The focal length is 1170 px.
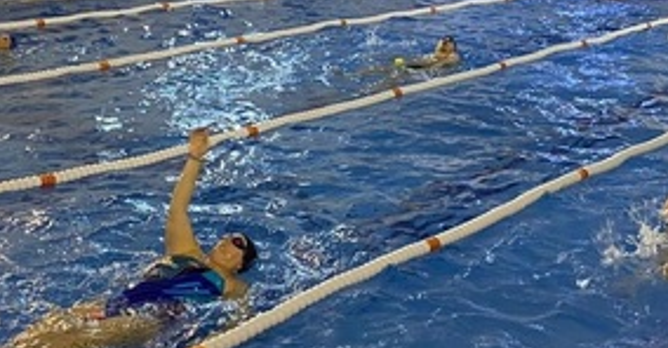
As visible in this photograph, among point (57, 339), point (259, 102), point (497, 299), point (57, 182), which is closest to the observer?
point (57, 339)

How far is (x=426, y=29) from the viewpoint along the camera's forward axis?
12.7 meters

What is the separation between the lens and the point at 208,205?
6.53 metres

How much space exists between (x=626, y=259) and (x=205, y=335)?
2348 millimetres

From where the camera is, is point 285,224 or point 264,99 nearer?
point 285,224

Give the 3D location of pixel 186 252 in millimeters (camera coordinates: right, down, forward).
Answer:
(-644, 344, 5138)

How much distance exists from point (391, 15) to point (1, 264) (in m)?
8.38

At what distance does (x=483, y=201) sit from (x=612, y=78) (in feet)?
13.8

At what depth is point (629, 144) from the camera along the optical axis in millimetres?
8279

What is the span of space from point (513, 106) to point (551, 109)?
0.99 ft

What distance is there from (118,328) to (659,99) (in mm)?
6305

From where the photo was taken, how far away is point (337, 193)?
6.90m

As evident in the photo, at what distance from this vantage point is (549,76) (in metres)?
10.6

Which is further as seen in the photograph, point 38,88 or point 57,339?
point 38,88

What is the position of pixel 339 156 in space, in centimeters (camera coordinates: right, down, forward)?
(4, -12, 766)

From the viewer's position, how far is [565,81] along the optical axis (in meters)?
10.4

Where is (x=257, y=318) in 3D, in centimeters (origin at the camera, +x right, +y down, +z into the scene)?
(-32, 61, 499)

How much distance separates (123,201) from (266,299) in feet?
5.21

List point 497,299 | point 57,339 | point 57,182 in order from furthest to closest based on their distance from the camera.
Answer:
point 57,182 → point 497,299 → point 57,339

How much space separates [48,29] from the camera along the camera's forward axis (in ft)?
37.0

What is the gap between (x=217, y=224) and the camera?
6262 mm

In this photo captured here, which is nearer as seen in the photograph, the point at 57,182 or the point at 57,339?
the point at 57,339

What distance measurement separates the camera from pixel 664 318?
5.33 metres
